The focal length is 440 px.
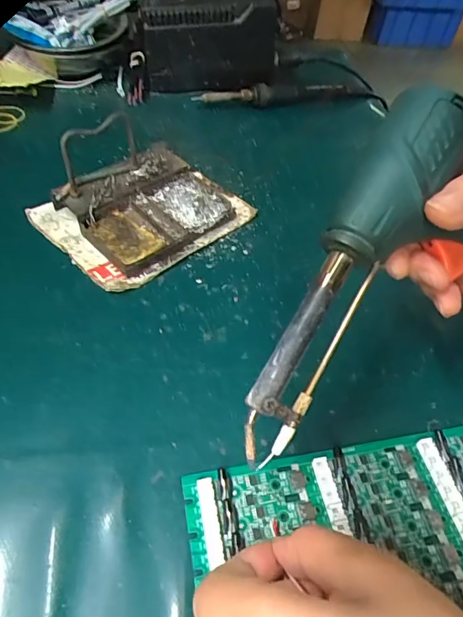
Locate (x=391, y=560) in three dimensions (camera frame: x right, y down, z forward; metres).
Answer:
(0.057, 0.089, 0.154)

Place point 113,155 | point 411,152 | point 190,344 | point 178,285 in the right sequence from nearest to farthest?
point 411,152
point 190,344
point 178,285
point 113,155

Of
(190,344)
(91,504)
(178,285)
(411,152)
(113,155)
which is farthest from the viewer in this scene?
(113,155)

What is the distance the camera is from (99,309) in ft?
0.99

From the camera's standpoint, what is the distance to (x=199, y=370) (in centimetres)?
27.8

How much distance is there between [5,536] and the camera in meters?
0.21

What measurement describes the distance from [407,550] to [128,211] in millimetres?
297

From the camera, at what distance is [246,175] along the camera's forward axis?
0.41 metres

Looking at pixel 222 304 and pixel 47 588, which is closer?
pixel 47 588

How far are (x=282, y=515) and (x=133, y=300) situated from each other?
172mm

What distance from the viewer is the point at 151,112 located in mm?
475

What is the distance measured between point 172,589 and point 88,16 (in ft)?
1.83

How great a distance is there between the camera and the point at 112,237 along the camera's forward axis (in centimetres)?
33.6

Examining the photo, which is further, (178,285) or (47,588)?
(178,285)

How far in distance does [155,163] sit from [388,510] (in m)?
0.31

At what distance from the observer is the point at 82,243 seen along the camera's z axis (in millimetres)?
337

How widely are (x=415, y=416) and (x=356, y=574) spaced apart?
13.8 cm

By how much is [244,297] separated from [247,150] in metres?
0.19

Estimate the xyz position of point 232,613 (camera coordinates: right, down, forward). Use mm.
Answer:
(0, 99, 141)

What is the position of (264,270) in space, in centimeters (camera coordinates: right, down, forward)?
(2.6, -2.9, 33.9)

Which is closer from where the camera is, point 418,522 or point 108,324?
point 418,522

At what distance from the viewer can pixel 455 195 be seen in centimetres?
19.4

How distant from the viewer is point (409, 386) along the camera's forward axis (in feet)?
0.93
